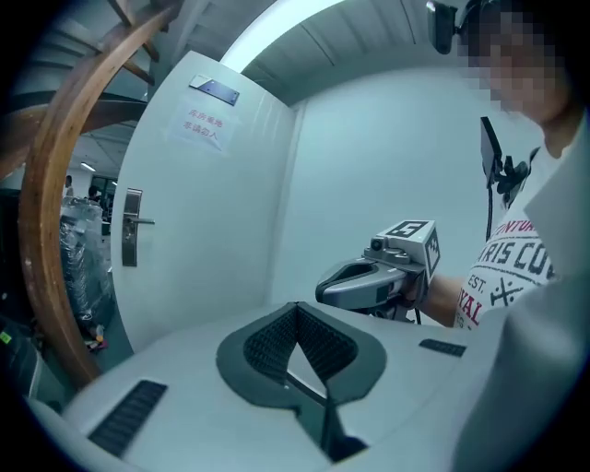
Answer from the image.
Prompt: Point to the white door, then give the depth in cm.
Response: x=213, y=204, 65.2 cm

Prompt: distance from camera to point x=196, y=204? In cm, please.
Response: 59.4 cm

Prompt: What's the spatial distance between point x=407, y=200 and point x=318, y=271? In cm, please.
Response: 55.2 cm

